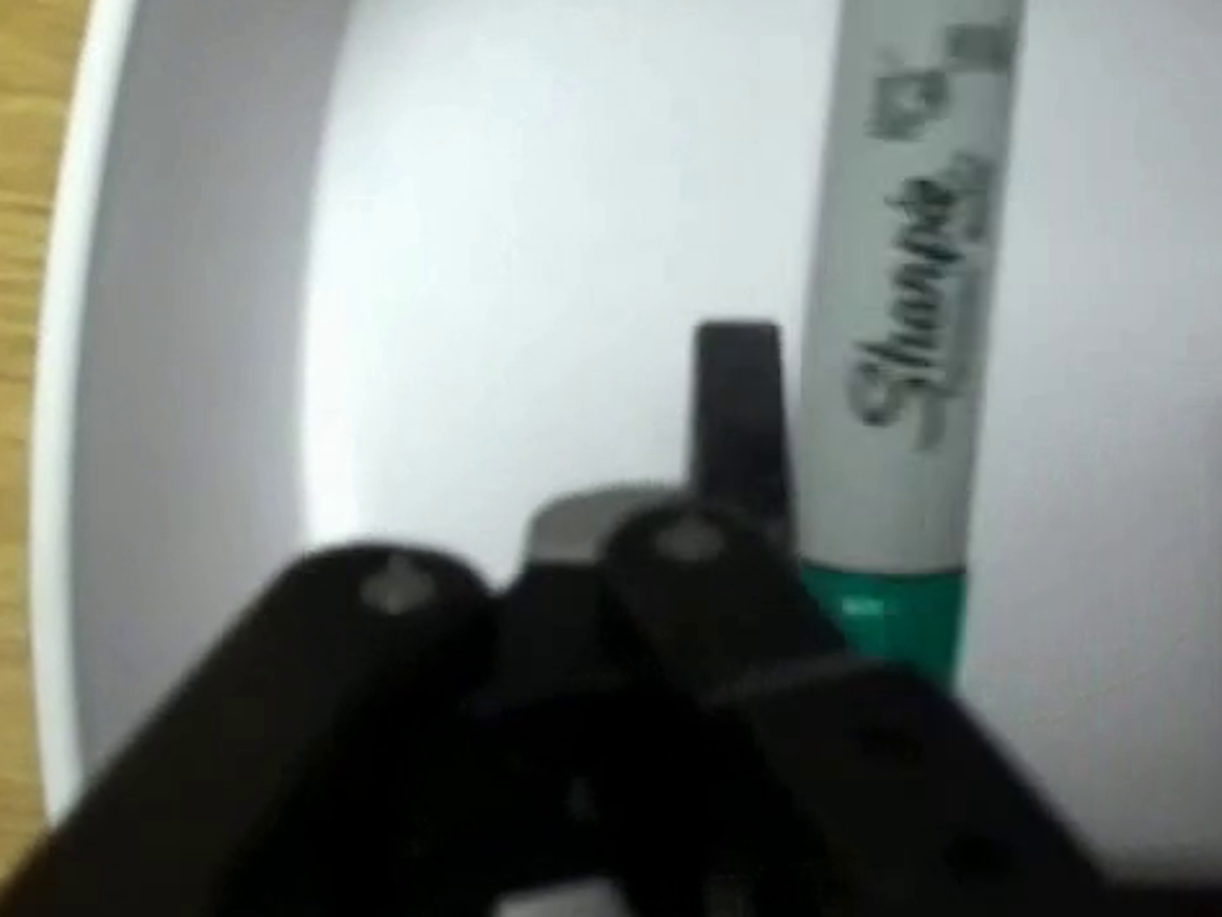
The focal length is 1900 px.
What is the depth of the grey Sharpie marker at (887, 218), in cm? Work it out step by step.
Actual size ~ 1.9 cm
Opposite edges: (819, 212), (999, 230)
Apparent size = sqrt((999 - 819)**2 + (230 - 212)**2) = 181 px
Distance from the camera = focal length * actual size / apparent size = 1900 * 1.9 / 181 = 19.9 cm
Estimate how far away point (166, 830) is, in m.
0.099
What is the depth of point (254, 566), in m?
0.214
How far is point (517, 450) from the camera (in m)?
0.223
